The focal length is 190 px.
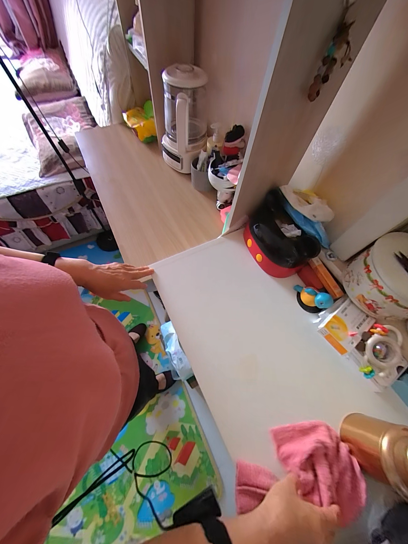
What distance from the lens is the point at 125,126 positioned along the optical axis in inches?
36.81

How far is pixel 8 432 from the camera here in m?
0.139

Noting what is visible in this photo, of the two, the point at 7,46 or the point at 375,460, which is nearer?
the point at 375,460

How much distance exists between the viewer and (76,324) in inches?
9.95

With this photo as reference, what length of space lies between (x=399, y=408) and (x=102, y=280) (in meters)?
0.707

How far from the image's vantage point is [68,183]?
113.1 centimetres

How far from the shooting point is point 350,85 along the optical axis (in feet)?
1.161

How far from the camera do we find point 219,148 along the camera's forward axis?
66.5 cm

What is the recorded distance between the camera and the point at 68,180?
112.0 cm

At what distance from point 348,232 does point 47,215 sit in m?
1.544

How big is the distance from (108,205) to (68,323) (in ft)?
2.092

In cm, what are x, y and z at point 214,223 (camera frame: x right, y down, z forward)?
(3.9, -18.4, 72.9)

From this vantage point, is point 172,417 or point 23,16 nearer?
point 172,417

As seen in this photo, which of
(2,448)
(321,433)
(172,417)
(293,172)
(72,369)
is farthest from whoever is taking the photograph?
(172,417)

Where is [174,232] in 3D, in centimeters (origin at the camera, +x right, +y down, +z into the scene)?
(-11.1, -14.8, 71.4)

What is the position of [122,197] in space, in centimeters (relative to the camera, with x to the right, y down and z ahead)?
(-33.6, -30.7, 78.4)

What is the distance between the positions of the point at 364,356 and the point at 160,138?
3.316ft

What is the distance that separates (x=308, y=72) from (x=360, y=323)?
0.487m

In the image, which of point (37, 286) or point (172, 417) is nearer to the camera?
point (37, 286)

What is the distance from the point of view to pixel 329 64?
30.1 centimetres

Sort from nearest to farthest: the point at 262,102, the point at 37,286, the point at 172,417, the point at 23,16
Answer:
the point at 37,286 → the point at 262,102 → the point at 172,417 → the point at 23,16

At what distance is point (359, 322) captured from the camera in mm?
437

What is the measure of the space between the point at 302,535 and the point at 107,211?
3.011 feet
